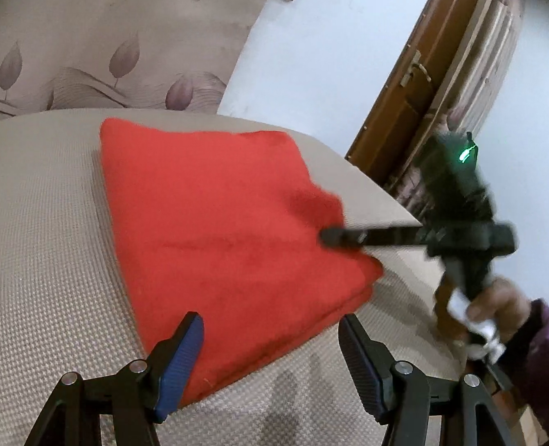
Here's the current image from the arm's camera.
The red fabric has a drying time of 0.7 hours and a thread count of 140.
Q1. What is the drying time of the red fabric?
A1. The red fabric's drying time is 0.7 hours.

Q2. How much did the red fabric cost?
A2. I can't tell that from the photo.

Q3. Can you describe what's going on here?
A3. A piece of red fabric is spread out on a greyish-beige, textured surface, and a black hand-held gripper on the right is reaching to its edge. Two dark jaws of another gripper show at the bottom of the view. Behind are a white wall, a brown wooden door and fabric with a leaf-like pattern.

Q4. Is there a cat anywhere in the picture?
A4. No, there isn't one.

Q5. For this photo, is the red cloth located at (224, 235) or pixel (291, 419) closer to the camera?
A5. pixel (291, 419)

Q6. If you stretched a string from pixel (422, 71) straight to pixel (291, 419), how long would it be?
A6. 1.117 meters

